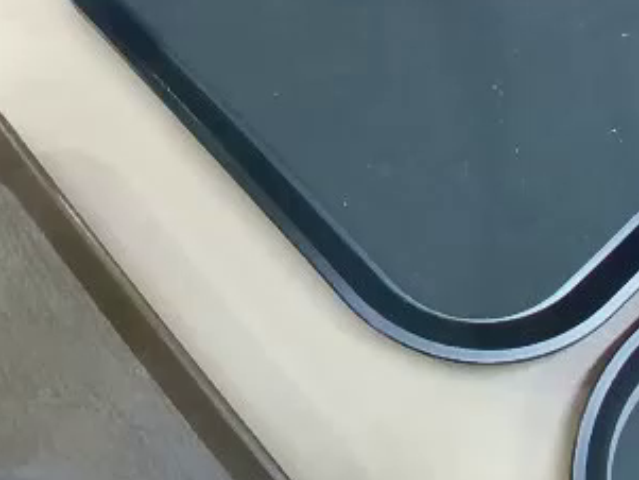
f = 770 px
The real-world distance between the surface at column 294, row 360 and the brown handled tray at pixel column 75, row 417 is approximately three inches.
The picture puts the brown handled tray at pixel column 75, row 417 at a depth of ten inches.
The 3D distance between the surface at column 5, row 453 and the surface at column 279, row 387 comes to four inches.
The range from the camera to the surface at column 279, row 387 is ten inches.
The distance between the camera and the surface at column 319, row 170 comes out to ten inches.
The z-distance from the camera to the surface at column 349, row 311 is ten inches.
